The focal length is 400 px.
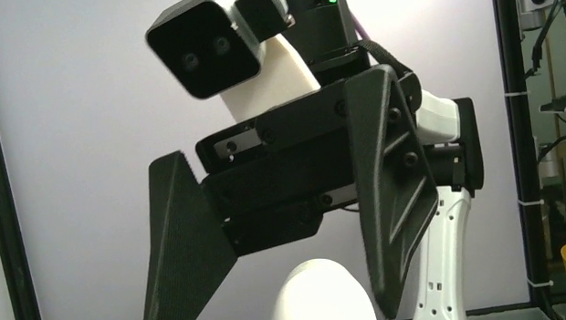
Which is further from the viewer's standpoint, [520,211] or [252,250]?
[520,211]

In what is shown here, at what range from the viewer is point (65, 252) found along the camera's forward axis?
85.9 cm

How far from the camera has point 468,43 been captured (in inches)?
27.23

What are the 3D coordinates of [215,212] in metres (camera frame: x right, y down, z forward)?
(-0.035, 0.028, 0.217)

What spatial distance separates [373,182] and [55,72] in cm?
83.8

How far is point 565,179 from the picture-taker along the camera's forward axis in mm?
2775

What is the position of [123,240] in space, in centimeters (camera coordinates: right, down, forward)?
(-31.4, 15.9, 83.7)

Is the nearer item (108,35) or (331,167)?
(331,167)

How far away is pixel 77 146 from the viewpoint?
2.704 ft

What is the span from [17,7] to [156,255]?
846 millimetres

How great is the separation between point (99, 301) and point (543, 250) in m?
0.881

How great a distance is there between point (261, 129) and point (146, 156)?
66.2 centimetres

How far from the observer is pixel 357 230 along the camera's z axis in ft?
2.505

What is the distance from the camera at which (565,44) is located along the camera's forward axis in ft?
7.136

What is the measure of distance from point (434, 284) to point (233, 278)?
453 mm

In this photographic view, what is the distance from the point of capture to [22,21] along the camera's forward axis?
80.5cm

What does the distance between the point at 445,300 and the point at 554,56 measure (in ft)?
7.892

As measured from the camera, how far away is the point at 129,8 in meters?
0.774

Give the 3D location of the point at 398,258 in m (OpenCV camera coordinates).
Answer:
(0.041, 0.035, 0.139)

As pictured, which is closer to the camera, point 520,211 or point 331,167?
point 331,167

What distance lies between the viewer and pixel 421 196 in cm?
16.8

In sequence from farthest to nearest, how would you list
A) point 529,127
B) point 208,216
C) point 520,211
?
point 520,211 → point 529,127 → point 208,216

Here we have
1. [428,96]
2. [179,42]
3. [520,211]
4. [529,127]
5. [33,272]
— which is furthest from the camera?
[33,272]
